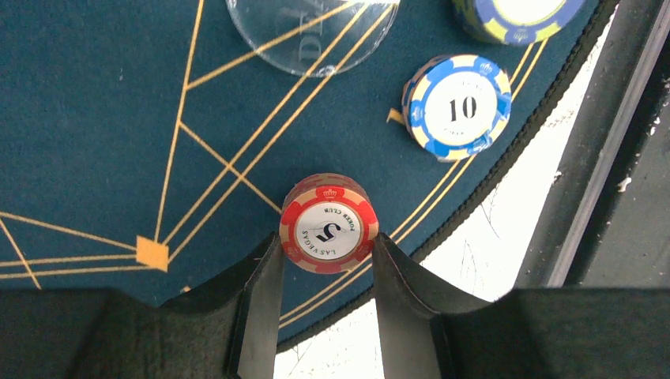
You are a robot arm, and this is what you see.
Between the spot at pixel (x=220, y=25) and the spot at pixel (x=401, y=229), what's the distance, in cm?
~12.1 centimeters
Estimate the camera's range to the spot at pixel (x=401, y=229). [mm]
About 172 millimeters.
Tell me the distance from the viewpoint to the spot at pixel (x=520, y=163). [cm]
Looks like 16.5 centimeters.
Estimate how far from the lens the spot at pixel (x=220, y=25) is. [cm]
13.0 centimeters, roughly.
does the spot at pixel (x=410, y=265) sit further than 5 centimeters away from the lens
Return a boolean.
True
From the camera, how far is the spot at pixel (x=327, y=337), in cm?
It's roughly 20.4 centimeters from the lens.
